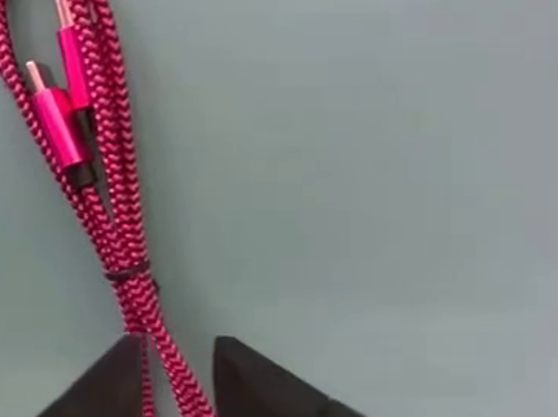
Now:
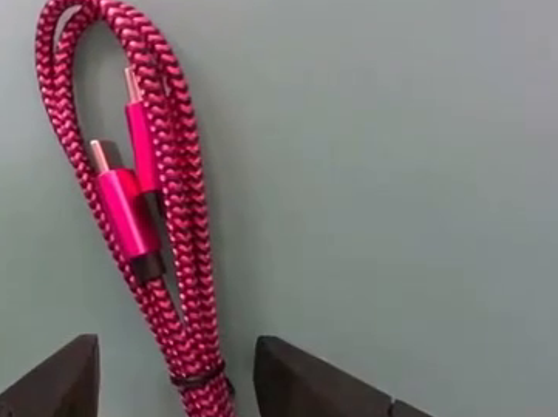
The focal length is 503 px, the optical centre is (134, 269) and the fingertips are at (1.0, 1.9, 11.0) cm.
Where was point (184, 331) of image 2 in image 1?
[116, 231]
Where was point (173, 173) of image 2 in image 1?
[103, 90]
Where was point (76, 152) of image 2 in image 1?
[12, 74]
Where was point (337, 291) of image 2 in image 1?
[245, 199]
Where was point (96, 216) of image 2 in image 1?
[33, 133]
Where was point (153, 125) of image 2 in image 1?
[84, 47]
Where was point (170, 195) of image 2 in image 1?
[100, 109]
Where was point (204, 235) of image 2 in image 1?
[130, 147]
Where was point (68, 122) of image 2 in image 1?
[4, 46]
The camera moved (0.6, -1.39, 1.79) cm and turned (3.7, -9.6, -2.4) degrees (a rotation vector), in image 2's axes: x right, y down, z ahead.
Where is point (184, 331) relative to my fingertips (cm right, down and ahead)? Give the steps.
In image 1: (116, 231)
Lens distortion: small
With the camera's turn undone = (116, 231) rotated by (-3.7, 9.6, 2.4) degrees = (202, 264)
Disparity in y = 264 - 331 = -67 px
Pixels from centre = 264 - 269 = -5 px
Depth = (focal length * move down - pixels from centre * move ahead) / disparity = (503 * (-1.39) - (-5) * 1.79) / (-67) = (-699.17 - (-8.95)) / (-67) = -690.22 / (-67) = 10.3 cm
Right of the camera = (x - centre x) * depth / focal length = (184 - 134) * 10.3 / 503 = 1.0 cm
Down from the camera = (y - centre y) * depth / focal length = (331 - 269) * 10.3 / 503 = 1.3 cm
From the fingertips = (right, down, depth) - fingertips = (1.0, 1.3, 10.3) - (1.0, 1.9, 11.0) = (0.0, -0.6, -0.7) cm
Between the fingers? yes
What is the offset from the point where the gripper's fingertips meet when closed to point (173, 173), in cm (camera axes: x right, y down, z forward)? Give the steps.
In image 1: (103, 90)
Lens distortion: small
With the camera's turn undone = (103, 90) rotated by (-3.7, 9.6, 2.4) degrees = (194, 126)
Disparity in y = 126 - 173 = -47 px
Pixels from centre = 126 - 269 = -143 px
Depth = (focal length * move down - pixels from centre * move ahead) / disparity = (503 * (-1.39) - (-143) * 1.79) / (-47) = (-699.17 - (-255.97)) / (-47) = -443.2 / (-47) = 9.4 cm
Right of the camera = (x - centre x) * depth / focal length = (173 - 134) * 9.4 / 503 = 0.7 cm
Down from the camera = (y - centre y) * depth / focal length = (173 - 269) * 9.4 / 503 = -1.8 cm
From the fingertips = (right, down, depth) - fingertips = (0.7, -1.8, 9.4) - (1.0, 1.9, 11.0) = (-0.3, -3.7, -1.6) cm
Between the fingers? no
